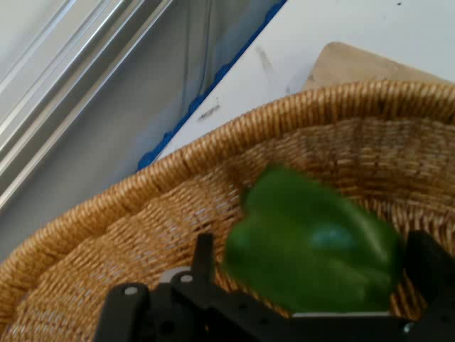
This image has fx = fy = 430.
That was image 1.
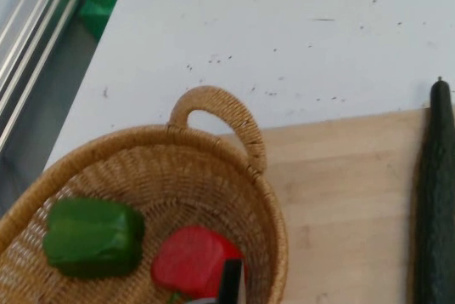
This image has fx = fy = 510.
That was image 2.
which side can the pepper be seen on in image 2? left
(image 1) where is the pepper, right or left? right
